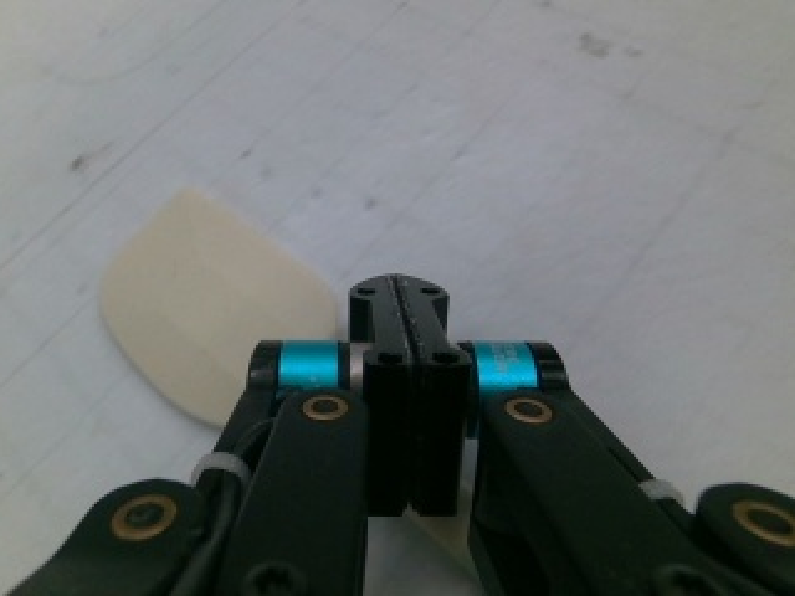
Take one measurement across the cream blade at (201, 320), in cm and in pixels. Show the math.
Actual size ≈ 4.3 cm
Endpoints: (145, 376), (277, 245)
Size in pixels = √((277 - 145)² + (376 - 245)²) = 186 px
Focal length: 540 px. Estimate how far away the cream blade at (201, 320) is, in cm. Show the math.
Distance from the camera = focal length × actual size / size in pixels = 540 × 4.3 / 186 = 12.5 cm
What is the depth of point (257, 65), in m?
0.162
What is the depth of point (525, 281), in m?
0.114
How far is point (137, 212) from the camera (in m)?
0.144
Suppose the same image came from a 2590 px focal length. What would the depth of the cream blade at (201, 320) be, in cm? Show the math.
Distance from the camera = focal length × actual size / size in pixels = 2590 × 4.3 / 186 = 59.9 cm
